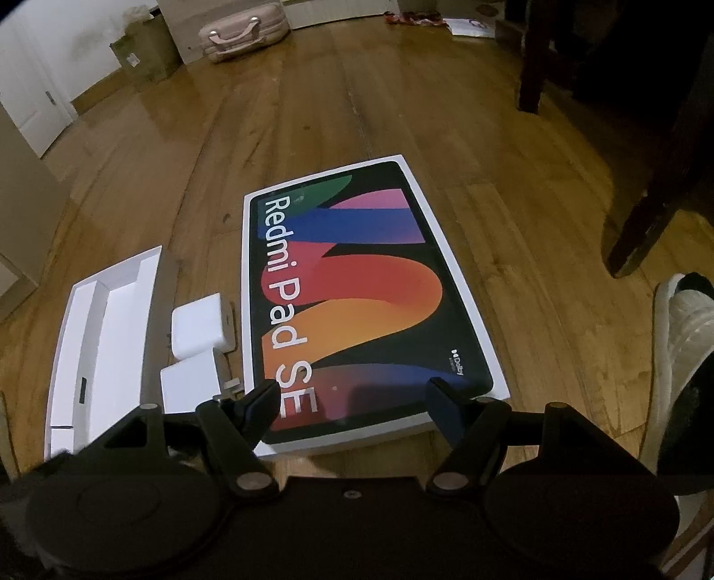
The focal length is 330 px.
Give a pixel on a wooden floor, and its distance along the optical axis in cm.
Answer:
(491,133), 36.1 cm

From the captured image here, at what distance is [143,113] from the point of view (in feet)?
2.07

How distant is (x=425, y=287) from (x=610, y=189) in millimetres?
300

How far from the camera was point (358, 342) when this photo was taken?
204 mm

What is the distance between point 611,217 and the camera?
26.2 centimetres

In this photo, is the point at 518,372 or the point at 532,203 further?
the point at 532,203

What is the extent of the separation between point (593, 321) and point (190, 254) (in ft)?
1.27

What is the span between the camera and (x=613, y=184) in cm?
28.7

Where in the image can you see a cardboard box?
(147, 53)

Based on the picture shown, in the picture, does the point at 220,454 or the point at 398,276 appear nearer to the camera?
the point at 220,454

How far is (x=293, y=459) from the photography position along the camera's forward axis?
0.643ft

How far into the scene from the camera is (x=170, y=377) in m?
0.23

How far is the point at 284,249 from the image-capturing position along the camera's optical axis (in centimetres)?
25.3

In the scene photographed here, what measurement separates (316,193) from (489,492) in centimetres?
27.4

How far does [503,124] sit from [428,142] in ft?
0.41

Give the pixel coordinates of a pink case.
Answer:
[243,31]

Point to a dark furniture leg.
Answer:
(643, 222)

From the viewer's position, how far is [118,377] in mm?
251

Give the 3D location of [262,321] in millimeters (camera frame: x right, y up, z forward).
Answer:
(-59, -8, 224)

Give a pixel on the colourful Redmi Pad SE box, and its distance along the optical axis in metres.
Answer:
[357,290], 0.224 metres

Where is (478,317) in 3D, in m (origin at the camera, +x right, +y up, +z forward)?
(0.082, -0.005, 0.198)

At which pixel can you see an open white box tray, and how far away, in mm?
(111, 321), 285 mm

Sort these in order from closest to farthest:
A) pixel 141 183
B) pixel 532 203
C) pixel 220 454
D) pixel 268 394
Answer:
pixel 220 454
pixel 268 394
pixel 532 203
pixel 141 183
